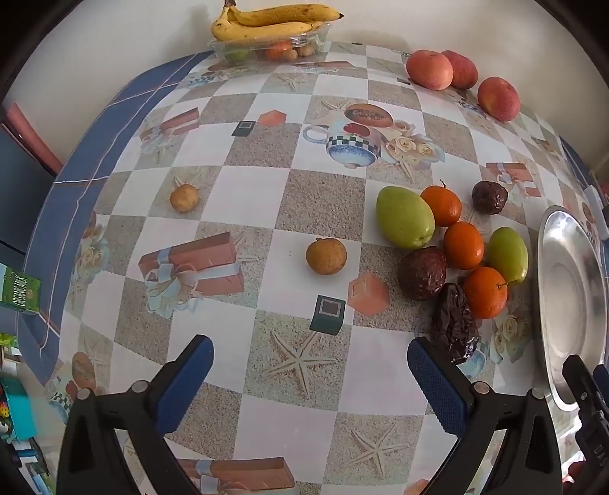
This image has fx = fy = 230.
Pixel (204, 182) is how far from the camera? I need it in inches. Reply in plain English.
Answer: Pixel (204, 182) has a depth from the camera of 7.6 inches.
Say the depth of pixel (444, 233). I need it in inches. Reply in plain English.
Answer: The range from the camera to pixel (444, 233) is 6.0 inches.
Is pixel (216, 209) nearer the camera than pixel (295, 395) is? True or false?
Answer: false
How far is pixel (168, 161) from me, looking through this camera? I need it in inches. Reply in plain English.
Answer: Pixel (168, 161) appears at a camera distance of 8.0 inches.
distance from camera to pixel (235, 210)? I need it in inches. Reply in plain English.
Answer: Pixel (235, 210) lies at roughly 7.2 inches from the camera.
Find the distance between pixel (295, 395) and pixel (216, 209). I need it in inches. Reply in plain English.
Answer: The direct distance between pixel (295, 395) and pixel (216, 209) works out to 6.2 inches.
